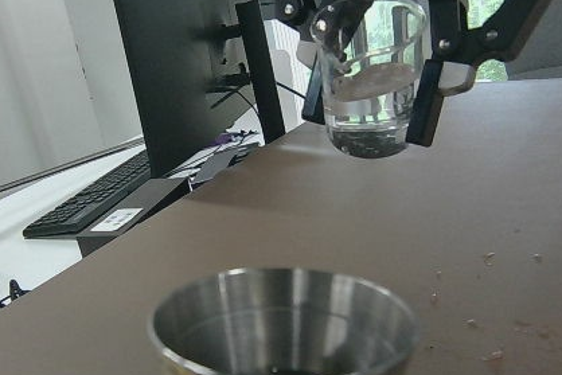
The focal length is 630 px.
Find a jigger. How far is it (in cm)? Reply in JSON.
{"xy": [284, 359], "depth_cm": 20.4}
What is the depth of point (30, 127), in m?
2.599
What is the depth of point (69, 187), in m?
1.409
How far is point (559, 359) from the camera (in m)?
0.430
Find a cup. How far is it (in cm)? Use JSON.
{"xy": [367, 34], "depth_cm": 25.6}
